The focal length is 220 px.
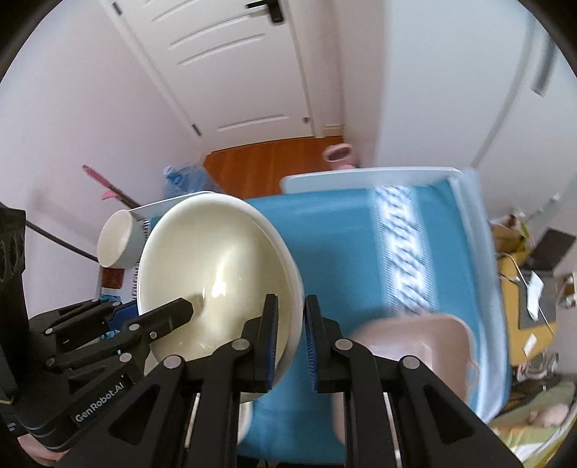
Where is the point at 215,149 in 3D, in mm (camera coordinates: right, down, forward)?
(-473, -620, 1301)

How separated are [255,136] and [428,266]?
1258 mm

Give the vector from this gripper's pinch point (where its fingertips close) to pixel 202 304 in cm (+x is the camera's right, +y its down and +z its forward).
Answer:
(-5.8, 0.4, 0.7)

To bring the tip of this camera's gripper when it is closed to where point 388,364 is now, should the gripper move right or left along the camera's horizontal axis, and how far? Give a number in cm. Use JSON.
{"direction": "right", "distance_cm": 3.3}

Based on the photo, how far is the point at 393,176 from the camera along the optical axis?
24.6cm

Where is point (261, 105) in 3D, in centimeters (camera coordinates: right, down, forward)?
(-13.8, -72.8, 99.4)

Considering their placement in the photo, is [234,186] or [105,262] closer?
[105,262]

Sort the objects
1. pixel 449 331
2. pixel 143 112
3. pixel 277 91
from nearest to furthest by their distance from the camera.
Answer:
pixel 449 331, pixel 143 112, pixel 277 91

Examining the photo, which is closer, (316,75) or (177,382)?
(177,382)

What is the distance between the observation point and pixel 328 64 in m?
0.755

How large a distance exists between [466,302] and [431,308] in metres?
0.051

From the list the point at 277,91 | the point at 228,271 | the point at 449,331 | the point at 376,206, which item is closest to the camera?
the point at 228,271

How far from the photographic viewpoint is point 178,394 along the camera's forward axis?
0.048m

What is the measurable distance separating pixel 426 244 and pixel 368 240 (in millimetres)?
73

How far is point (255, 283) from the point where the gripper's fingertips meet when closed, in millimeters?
25

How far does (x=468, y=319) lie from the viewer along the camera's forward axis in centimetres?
18.4

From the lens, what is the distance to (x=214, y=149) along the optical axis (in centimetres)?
130.1

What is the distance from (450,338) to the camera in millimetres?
165

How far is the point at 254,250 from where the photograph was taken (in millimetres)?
133

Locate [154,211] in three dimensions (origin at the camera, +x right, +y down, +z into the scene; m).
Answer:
(-0.223, -0.055, 0.319)

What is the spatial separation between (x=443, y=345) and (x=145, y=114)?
125.3 centimetres

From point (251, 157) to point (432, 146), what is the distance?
105.2 centimetres

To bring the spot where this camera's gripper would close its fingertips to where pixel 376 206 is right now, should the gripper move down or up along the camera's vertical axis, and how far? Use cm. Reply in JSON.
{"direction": "up", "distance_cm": 8.3}

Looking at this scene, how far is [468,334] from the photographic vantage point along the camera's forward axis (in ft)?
0.461

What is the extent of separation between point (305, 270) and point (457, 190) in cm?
22.0

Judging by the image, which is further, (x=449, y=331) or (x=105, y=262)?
(x=105, y=262)

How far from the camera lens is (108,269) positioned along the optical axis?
305 millimetres
